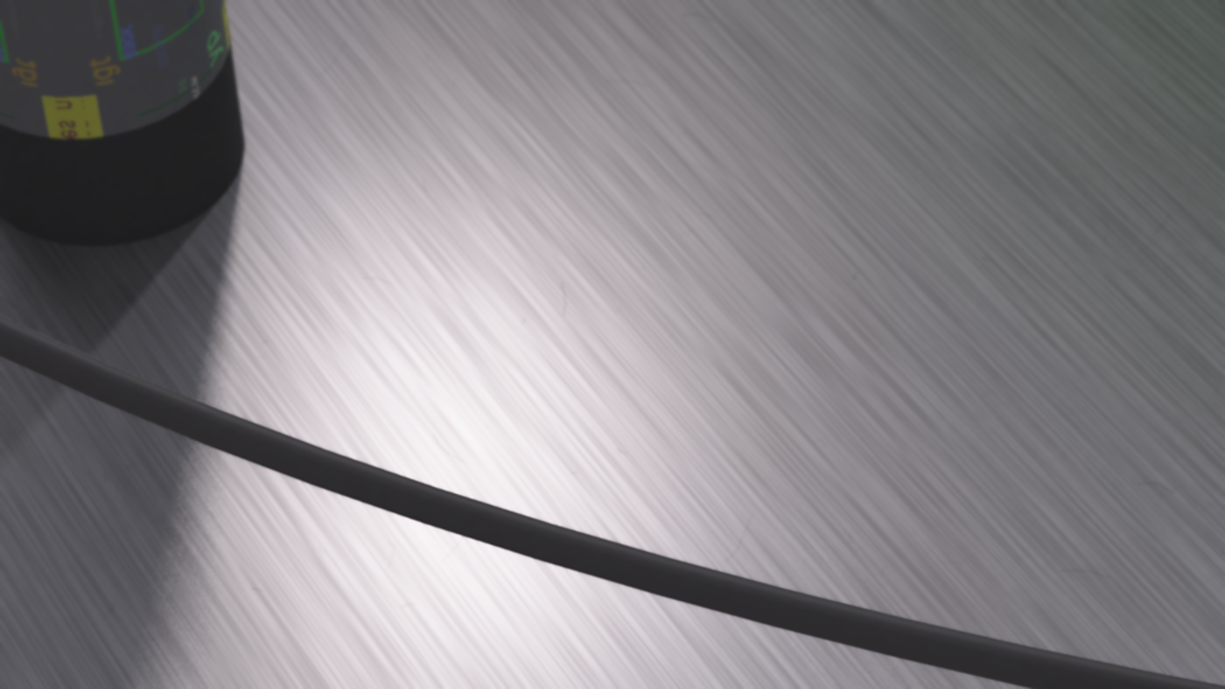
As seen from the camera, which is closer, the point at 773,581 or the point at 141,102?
the point at 773,581

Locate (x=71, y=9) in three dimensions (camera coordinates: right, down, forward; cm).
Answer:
(-14.0, -8.7, 93.1)

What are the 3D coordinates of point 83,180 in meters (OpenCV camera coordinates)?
(-0.143, -0.044, 0.974)

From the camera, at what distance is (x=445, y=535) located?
0.91m

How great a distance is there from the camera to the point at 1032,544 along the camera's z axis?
90.2 cm

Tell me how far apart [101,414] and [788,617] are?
39.5cm

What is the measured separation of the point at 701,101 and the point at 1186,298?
15.4 centimetres

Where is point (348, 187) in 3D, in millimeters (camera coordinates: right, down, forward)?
(-74, -44, 1005)

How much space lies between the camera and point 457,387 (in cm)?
94.8

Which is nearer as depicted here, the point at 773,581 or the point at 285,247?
the point at 773,581

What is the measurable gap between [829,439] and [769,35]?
163 mm

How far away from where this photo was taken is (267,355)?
95.9 cm

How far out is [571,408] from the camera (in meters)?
0.94

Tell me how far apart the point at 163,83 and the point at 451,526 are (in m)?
0.38

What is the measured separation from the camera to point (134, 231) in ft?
3.24

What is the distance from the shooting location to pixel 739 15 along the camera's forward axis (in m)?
1.05

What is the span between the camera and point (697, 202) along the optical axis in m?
0.99

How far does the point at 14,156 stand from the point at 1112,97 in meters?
0.31

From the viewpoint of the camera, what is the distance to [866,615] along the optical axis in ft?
1.91

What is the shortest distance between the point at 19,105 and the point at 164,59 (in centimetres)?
4.1
